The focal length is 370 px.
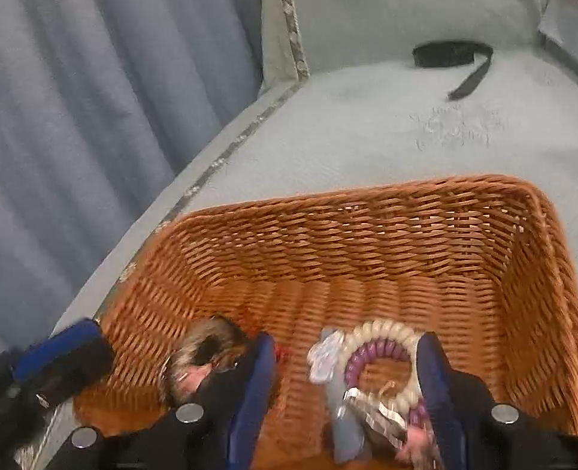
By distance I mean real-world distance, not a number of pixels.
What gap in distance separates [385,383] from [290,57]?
0.937 metres

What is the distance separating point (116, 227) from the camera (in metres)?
0.629

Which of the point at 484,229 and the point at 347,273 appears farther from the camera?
the point at 347,273

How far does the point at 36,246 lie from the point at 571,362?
628mm

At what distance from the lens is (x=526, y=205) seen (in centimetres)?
17.9

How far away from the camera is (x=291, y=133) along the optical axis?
587 millimetres

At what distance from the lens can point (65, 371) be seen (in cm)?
12.3

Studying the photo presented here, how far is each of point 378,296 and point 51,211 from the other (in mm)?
580

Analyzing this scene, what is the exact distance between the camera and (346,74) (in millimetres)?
826

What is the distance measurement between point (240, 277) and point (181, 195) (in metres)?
0.297

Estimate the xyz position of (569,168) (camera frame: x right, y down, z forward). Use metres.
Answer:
(0.279, -0.073, 0.291)

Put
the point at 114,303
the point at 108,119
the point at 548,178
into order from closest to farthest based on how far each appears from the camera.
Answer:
the point at 114,303, the point at 548,178, the point at 108,119

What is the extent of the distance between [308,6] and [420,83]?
1.477 feet

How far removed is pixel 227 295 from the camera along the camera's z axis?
0.973 feet

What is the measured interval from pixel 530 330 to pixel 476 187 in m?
0.093

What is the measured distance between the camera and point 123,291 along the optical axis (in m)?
0.263

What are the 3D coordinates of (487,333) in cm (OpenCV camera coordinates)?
(11.2, 5.6, 18.3)

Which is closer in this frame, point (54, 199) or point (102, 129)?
point (54, 199)

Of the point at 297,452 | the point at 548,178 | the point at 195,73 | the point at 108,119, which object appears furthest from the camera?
the point at 195,73

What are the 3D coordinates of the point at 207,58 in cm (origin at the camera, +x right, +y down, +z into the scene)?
(-21.9, -44.2, 84.5)

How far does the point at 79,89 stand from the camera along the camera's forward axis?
57.7cm

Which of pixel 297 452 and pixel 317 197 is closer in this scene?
pixel 297 452

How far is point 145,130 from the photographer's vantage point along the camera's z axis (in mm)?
677
